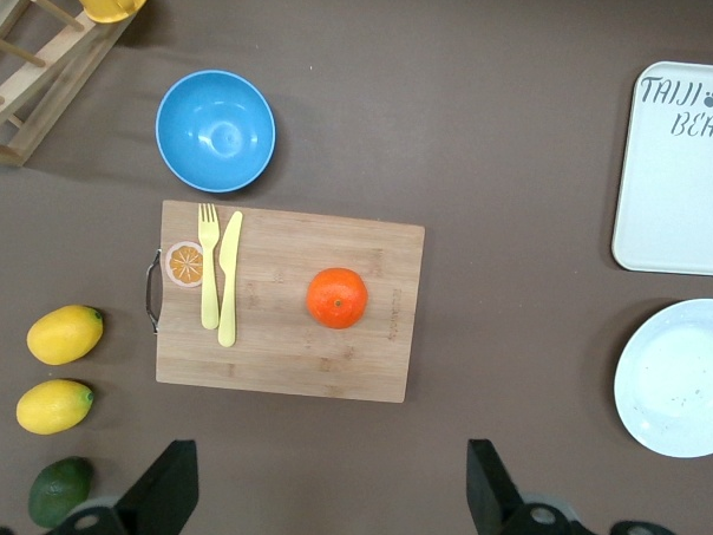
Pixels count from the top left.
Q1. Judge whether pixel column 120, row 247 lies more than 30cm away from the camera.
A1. Yes

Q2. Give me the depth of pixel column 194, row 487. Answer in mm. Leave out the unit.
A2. 147

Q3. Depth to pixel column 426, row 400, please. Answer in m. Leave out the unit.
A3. 0.622

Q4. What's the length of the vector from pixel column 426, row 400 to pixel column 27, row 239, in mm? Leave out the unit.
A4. 559

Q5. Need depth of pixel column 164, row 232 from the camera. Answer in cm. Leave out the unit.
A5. 57.4

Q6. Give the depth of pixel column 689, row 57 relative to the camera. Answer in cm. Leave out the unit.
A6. 57.6

